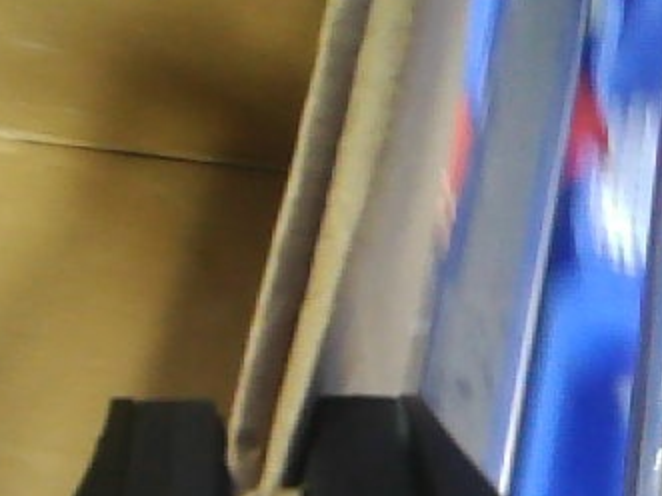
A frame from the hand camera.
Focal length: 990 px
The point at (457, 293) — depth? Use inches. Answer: 14.6
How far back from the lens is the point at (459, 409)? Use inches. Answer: 14.0
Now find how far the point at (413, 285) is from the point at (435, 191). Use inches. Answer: 0.7
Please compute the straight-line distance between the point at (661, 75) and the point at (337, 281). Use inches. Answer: 16.0
